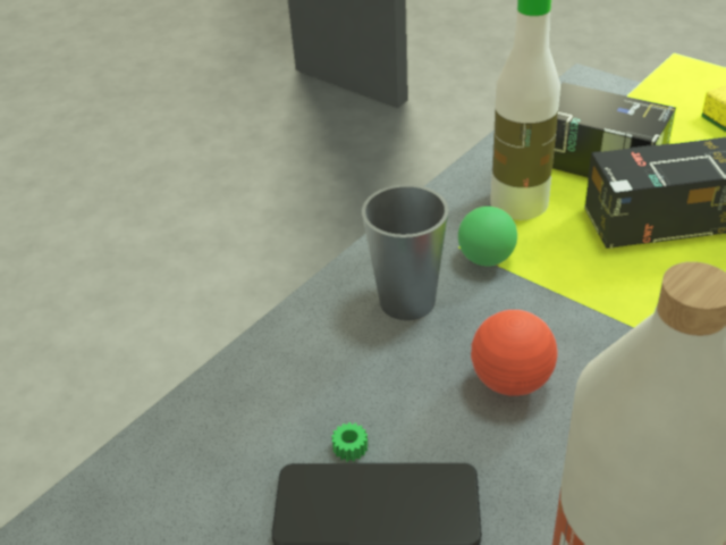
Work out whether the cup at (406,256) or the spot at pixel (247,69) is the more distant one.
the spot at pixel (247,69)

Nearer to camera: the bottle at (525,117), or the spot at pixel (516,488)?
the spot at pixel (516,488)

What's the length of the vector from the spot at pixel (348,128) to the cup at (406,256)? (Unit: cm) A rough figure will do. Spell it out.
one hundred fifty-six centimetres

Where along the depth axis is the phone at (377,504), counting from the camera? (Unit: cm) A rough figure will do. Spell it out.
sixty-seven centimetres

